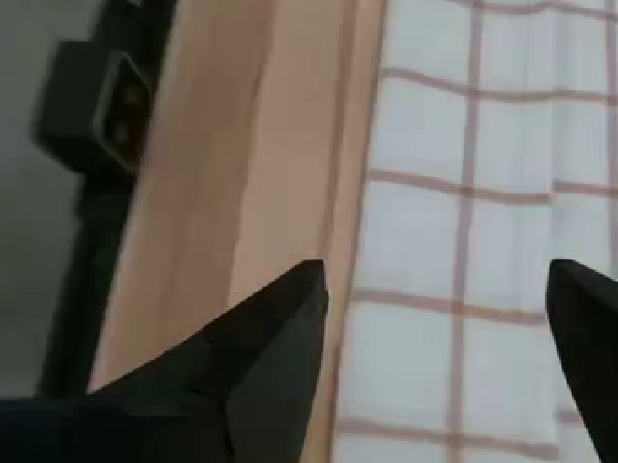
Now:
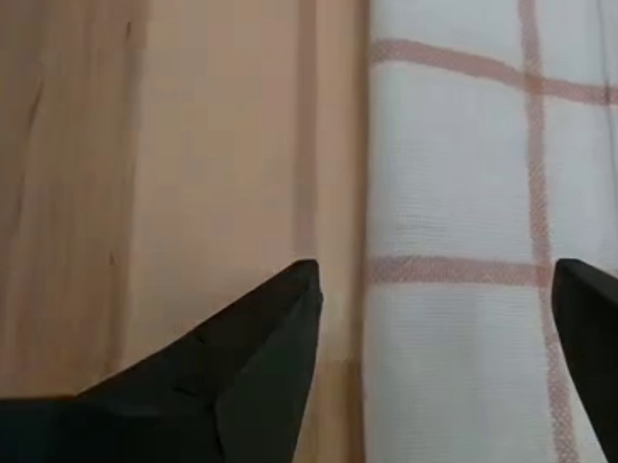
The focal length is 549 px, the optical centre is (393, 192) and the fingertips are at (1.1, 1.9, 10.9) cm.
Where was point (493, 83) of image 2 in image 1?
[439, 193]
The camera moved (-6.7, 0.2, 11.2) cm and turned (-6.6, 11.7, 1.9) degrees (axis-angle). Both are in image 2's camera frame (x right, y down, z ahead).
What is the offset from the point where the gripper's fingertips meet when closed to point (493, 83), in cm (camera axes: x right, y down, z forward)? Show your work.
Match in image 1: (439, 193)
Lens distortion: small
Corrected for the turn = (439, 193) rotated by (6.6, -11.7, -1.9) degrees = (325, 129)
Disparity in x = 325 - 493 = -168 px
Pixels from centre = 325 - 393 = -68 px
Depth = (focal length * move right - pixels from centre * move ahead) / disparity = (549 * (-6.7) - (-68) * 11.2) / (-168) = (-3678.3 - (-761.6)) / (-168) = -2916.7 / (-168) = 17.4 cm
Right of the camera = (x - centre x) * depth / focal length = (493 - 393) * 17.4 / 549 = 3.2 cm
Down from the camera = (y - centre y) * depth / focal length = (83 - 192) * 17.4 / 549 = -3.5 cm
From the fingertips = (right, down, depth) - fingertips = (3.2, -3.5, 17.4) - (1.1, 1.9, 10.9) = (2.1, -5.4, 6.5) cm
Between the fingers? no
